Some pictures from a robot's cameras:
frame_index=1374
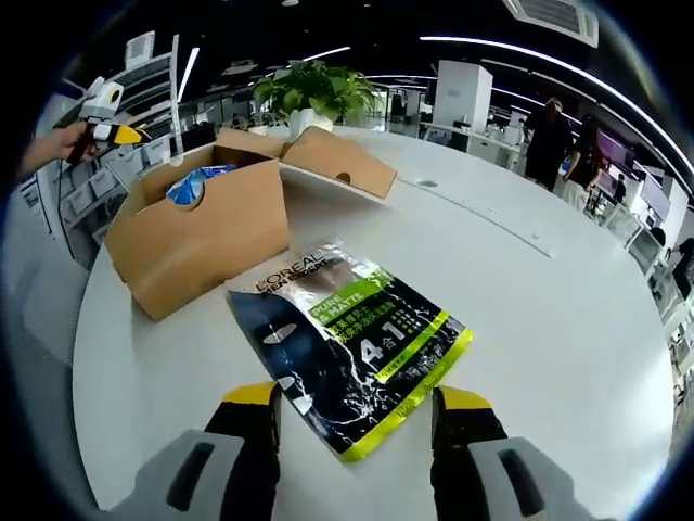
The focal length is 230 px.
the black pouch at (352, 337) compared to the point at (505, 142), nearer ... black pouch at (352, 337)
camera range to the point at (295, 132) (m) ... 0.599
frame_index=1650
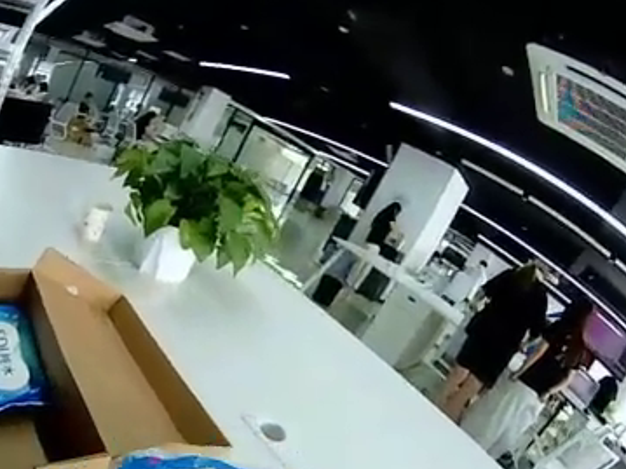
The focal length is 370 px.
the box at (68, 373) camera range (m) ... 0.256
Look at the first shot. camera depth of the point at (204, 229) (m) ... 0.142
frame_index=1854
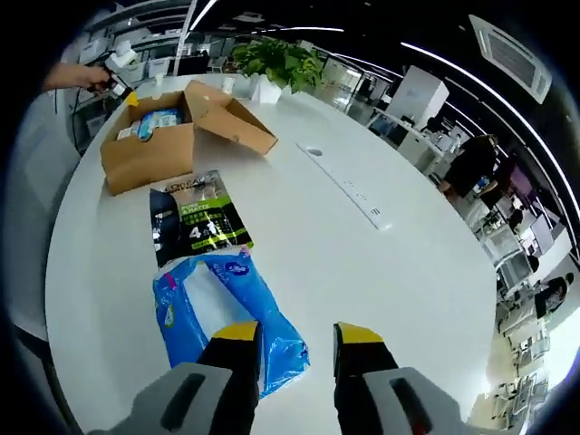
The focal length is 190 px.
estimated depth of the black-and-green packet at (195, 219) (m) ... 0.218
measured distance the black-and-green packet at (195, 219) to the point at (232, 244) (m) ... 0.060
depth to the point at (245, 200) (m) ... 0.272
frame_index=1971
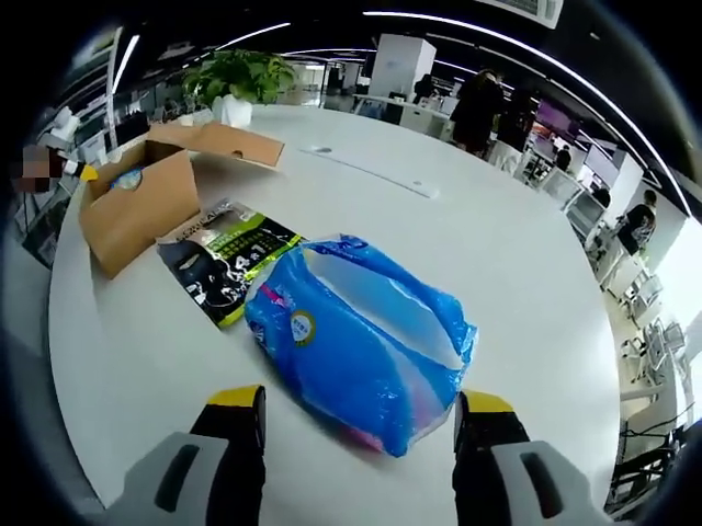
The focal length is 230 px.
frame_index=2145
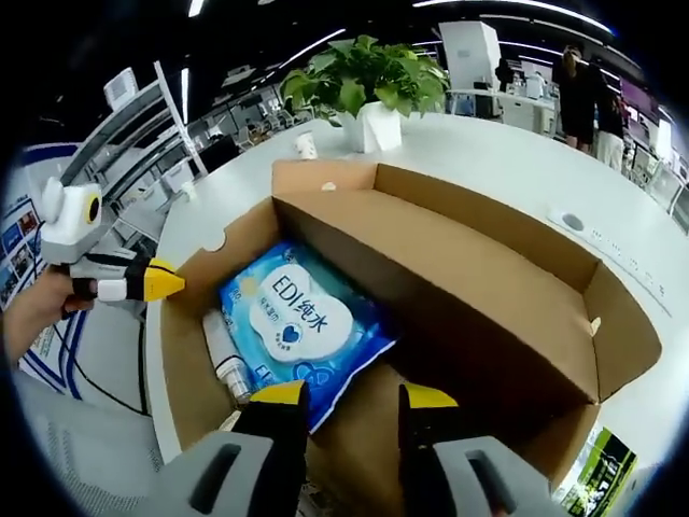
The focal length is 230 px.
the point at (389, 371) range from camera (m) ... 0.162
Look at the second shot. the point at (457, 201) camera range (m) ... 6.057
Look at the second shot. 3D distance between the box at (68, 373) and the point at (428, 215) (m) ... 5.791
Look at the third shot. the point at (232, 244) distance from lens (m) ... 0.217
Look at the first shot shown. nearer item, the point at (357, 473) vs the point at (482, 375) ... point at (357, 473)
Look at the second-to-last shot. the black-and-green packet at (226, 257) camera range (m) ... 0.190
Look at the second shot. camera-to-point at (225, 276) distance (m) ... 0.981
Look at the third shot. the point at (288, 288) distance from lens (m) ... 0.209
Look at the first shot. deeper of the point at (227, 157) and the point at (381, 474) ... point at (227, 157)
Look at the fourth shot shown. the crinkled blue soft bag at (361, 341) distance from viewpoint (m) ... 0.106
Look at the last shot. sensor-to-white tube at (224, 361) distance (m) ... 0.166
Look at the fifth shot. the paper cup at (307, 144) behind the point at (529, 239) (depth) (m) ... 0.355
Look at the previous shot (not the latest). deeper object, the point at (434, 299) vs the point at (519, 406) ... point at (519, 406)
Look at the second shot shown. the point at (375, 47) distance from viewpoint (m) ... 3.518
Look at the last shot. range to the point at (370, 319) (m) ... 0.162
